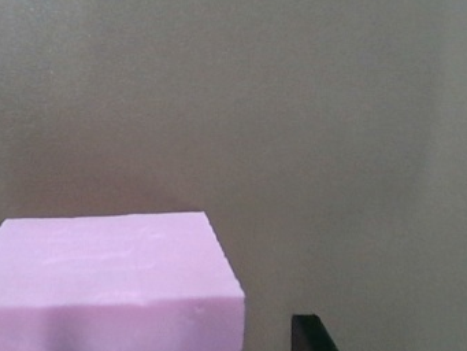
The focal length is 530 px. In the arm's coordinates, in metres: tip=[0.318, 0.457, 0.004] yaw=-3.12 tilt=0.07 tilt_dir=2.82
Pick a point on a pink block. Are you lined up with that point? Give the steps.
Pink block: pixel (95, 328)
Where the gripper would land: (135, 325)
Error right in the picture ≈ -0.008 m
Error up in the picture ≈ 0.027 m
Picture right, in the arm's axes = (cos(yaw), sin(yaw)) = (cos(-3.12), sin(-3.12)) = (-1.000, -0.022)
Picture up, in the arm's axes = (-sin(yaw), cos(yaw)) = (0.022, -1.000)
Move = error right × picture right + error up × picture up = -0.008 × (-1.000, -0.022) + 0.027 × (0.022, -1.000) = (0.009, -0.027) m
Target = tip + move = (0.318, 0.457) + (0.009, -0.027) = (0.327, 0.430) m
Distance to move = √(0.009² + (-0.027)²) = 0.028 m
Lined up (within 0.02 m)? 0.028 ≥ 0.02, so no
